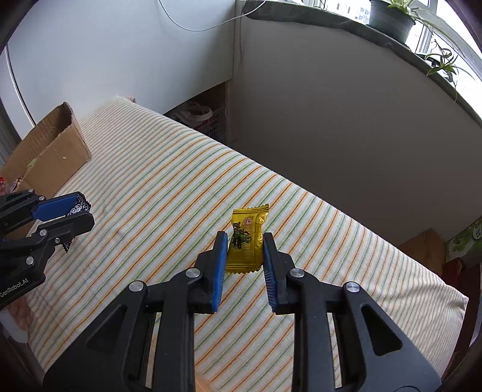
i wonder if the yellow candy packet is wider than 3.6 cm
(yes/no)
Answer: No.
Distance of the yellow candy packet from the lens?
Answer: 10.7 cm.
